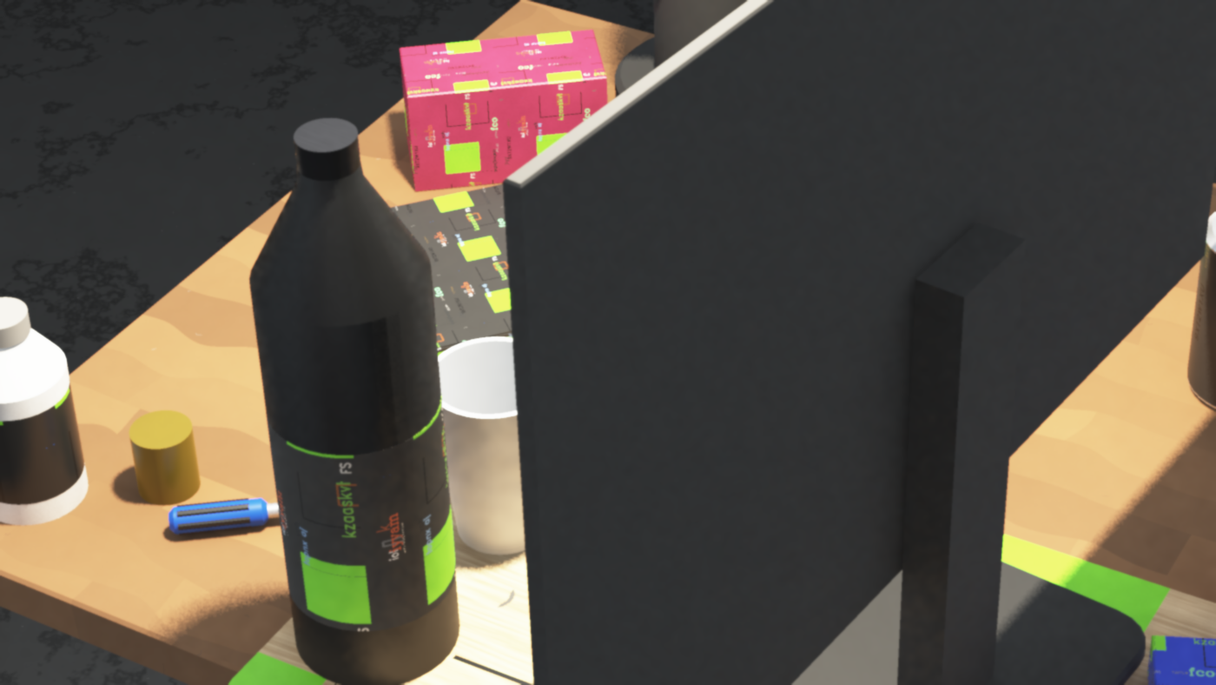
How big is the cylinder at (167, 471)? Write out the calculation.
Real size ≈ 5.3 cm
Opposite edges: (157, 411), (173, 504)
Apparent size = √((173 - 157)² + (504 - 411)²) = 94 px
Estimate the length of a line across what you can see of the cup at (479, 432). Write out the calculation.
Real size ≈ 11.7 cm
Opposite edges: (474, 340), (487, 552)
Apparent size = √((487 - 474)² + (552 - 340)²) = 212 px
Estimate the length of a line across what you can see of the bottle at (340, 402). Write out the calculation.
Real size ≈ 8.6 cm
Opposite edges: (266, 409), (441, 394)
Apparent size = √((441 - 266)² + (409 - 394)²) = 176 px
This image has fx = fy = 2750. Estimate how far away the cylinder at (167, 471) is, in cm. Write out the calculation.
Distance from the camera = focal length · real size / apparent size = 2750 · 5.3 / 94 = 155.1 cm
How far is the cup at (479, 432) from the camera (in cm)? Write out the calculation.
Distance from the camera = focal length · real size / apparent size = 2750 · 11.7 / 212 = 151.8 cm
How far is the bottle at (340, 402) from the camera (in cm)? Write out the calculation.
Distance from the camera = focal length · real size / apparent size = 2750 · 8.6 / 176 = 134.4 cm
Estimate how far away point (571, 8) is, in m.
3.812
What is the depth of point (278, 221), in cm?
130.7
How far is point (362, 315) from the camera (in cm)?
129.3
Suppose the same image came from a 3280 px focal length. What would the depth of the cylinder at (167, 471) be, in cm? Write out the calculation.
Distance from the camera = focal length · real size / apparent size = 3280 · 5.3 / 94 = 184.9 cm
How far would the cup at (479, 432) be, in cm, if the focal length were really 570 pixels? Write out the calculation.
Distance from the camera = focal length · real size / apparent size = 570 · 11.7 / 212 = 31.5 cm
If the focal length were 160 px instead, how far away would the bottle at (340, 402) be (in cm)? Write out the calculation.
Distance from the camera = focal length · real size / apparent size = 160 · 8.6 / 176 = 7.8 cm
